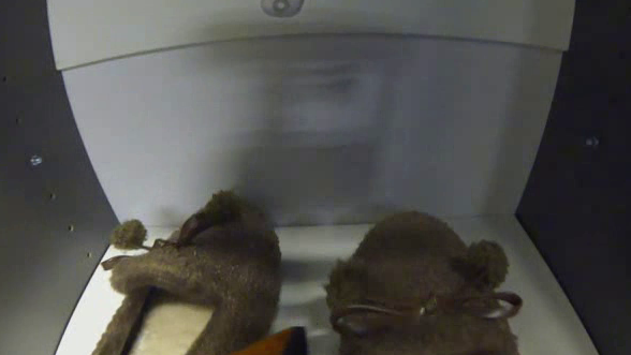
what is distance of point x=187, y=203 to the camera -> 25 cm
Between point x=453, y=206 and point x=487, y=18, what's closest to the camera? -> point x=487, y=18
What distance separates point x=595, y=114 from point x=487, y=18? -> 9 cm
Let me know the depth of point x=185, y=181. -> 24 cm
Depth estimate for point x=620, y=216, please. -> 14 cm
How much distance separates the camera from point x=595, y=114? -> 16 cm
What's the distance to point x=545, y=53 from the camera position? -> 17 cm
